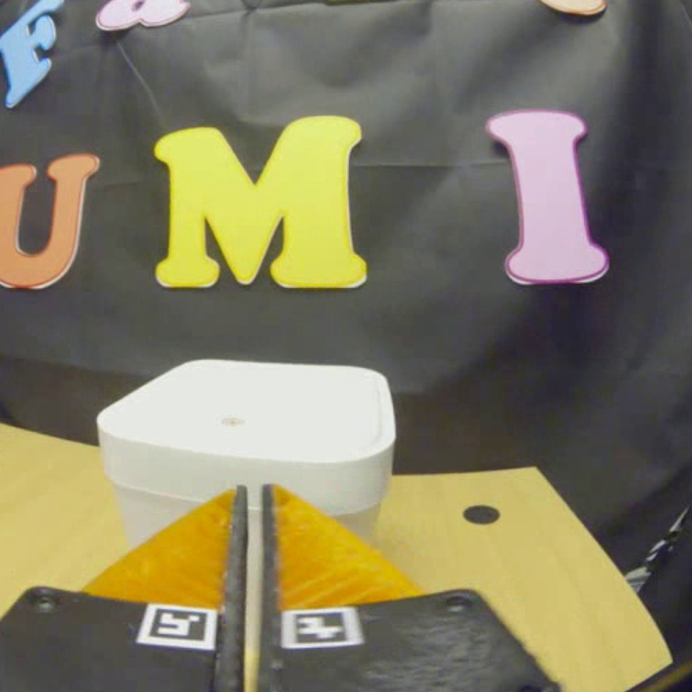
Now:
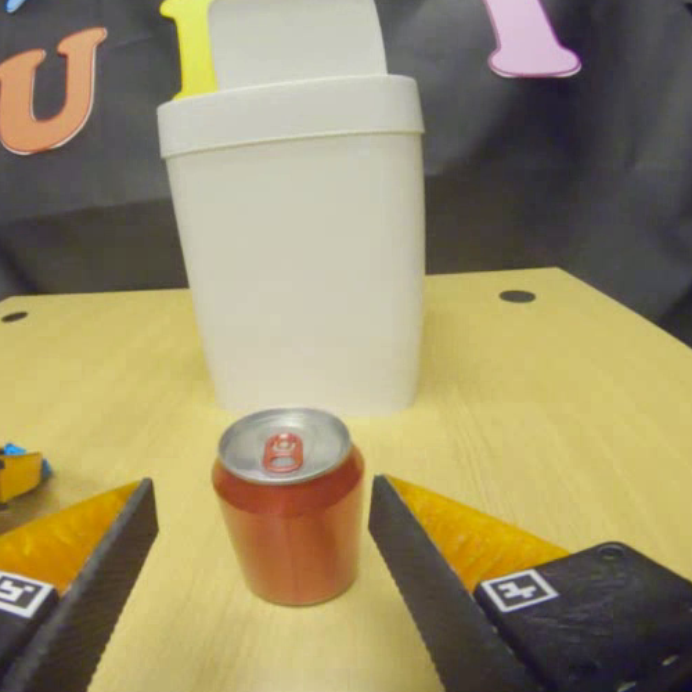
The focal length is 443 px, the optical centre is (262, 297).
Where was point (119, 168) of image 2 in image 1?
[98, 329]
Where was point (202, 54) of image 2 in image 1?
[192, 218]
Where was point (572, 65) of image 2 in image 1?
[598, 267]
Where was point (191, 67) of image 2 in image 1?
[179, 231]
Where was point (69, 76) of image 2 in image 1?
[57, 208]
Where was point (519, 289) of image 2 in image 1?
[486, 504]
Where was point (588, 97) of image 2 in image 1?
[606, 294]
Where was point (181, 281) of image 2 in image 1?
hidden
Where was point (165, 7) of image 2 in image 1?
[160, 147]
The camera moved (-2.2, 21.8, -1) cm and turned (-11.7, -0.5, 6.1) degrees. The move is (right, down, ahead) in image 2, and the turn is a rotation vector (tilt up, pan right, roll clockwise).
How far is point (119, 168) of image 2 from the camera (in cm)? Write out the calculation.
In image 1: (98, 329)
Lens distortion: too large to triangulate
Depth by eye ~ 78.6 cm
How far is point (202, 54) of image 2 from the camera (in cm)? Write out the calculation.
In image 1: (192, 218)
Lens distortion: too large to triangulate
Depth by eye ~ 68.9 cm
